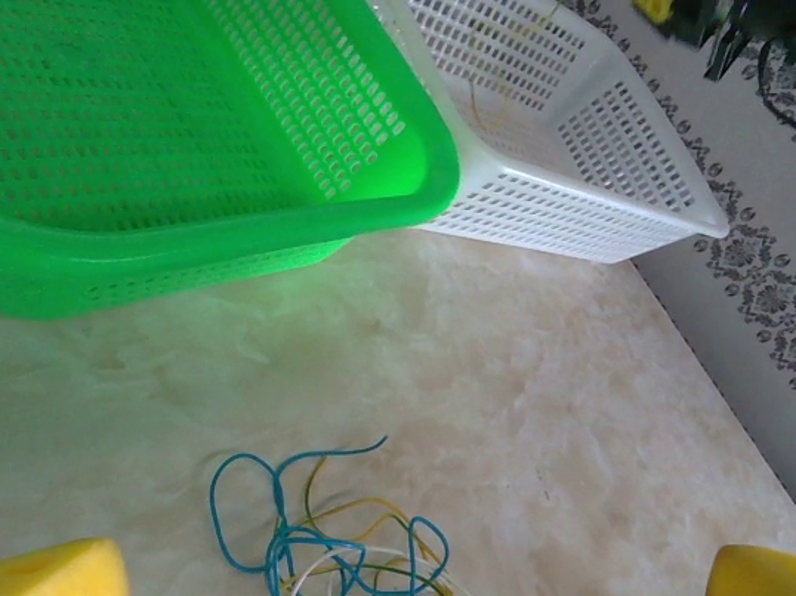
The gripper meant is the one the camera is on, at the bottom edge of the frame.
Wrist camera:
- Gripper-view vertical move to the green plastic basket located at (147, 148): up
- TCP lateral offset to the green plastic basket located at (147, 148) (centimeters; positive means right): -14.7
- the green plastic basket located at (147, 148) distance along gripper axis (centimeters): 26.4
